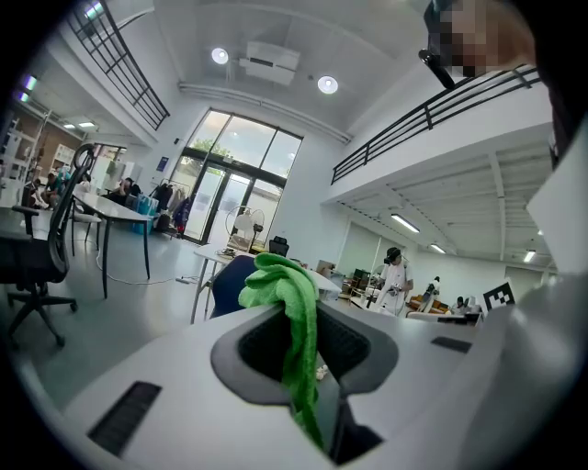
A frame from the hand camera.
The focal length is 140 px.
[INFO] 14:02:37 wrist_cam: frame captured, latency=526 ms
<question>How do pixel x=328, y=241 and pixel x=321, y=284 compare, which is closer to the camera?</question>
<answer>pixel x=321, y=284</answer>
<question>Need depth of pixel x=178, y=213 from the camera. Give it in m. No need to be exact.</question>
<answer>3.1 metres</answer>
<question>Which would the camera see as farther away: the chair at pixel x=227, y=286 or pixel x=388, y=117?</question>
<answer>pixel x=388, y=117</answer>
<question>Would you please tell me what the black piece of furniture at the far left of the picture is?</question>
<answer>It is an office chair on wheels.</answer>
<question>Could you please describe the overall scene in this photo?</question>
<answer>This is a wide, fisheye view of a bright, high-ceilinged indoor workspace with white walls, tall windows and railed upper levels. Desks, office chairs and various pieces of equipment are spread around the room, and several people can be seen in the background. In the foreground, a dark gripper is holding a piece of green fabric.</answer>
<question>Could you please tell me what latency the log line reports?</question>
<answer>526 ms</answer>
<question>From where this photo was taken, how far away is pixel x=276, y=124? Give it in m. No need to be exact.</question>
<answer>4.0 metres</answer>
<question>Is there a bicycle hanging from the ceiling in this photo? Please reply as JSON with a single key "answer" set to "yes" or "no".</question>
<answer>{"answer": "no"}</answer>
